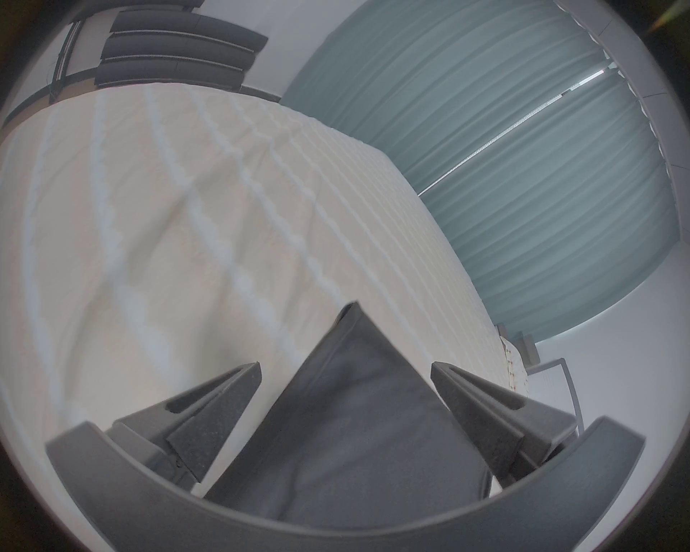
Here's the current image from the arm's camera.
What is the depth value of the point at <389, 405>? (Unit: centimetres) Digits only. 16.8
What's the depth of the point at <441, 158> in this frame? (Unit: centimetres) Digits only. 109.3
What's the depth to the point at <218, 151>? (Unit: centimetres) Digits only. 17.0
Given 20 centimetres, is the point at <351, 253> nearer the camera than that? No.
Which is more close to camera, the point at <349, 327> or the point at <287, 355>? point at <287, 355>
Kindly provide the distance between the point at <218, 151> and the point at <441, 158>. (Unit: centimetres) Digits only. 142.4
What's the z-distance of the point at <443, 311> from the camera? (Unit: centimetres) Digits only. 41.3
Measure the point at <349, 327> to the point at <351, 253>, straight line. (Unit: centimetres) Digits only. 11.0
